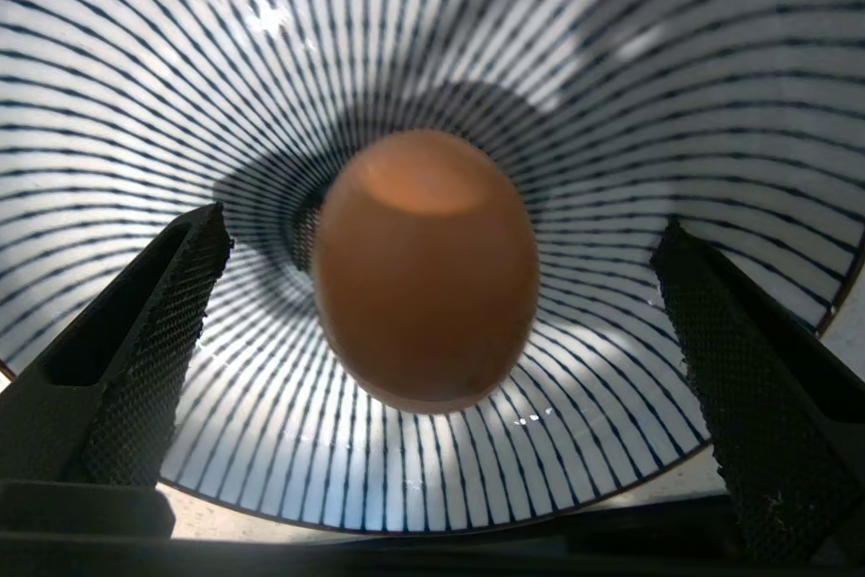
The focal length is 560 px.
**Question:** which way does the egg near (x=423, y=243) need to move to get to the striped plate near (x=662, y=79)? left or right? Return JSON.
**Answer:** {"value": "right"}

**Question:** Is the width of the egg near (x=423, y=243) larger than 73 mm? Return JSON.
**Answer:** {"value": false}

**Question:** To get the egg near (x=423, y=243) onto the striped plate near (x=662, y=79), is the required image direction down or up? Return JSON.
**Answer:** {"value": "up"}

